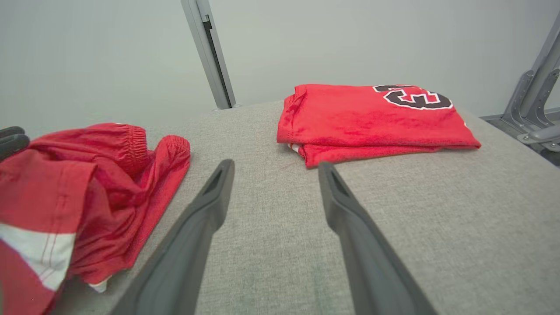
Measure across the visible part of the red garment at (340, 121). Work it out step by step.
Real span ≈ 21.0 cm
Edges: (278, 129), (455, 109)
Span in pixels = √((455 - 278)² + (129 - 109)²) = 178 px
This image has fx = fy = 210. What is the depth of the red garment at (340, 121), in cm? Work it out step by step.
Distance = focal length × real span / span in pixels = 210 × 21.0 / 178 = 24.8 cm
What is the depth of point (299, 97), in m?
0.300
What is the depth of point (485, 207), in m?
0.171
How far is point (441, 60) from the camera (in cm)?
63.3
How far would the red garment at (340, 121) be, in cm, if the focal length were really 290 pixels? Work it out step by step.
Distance = focal length × real span / span in pixels = 290 × 21.0 / 178 = 34.2 cm
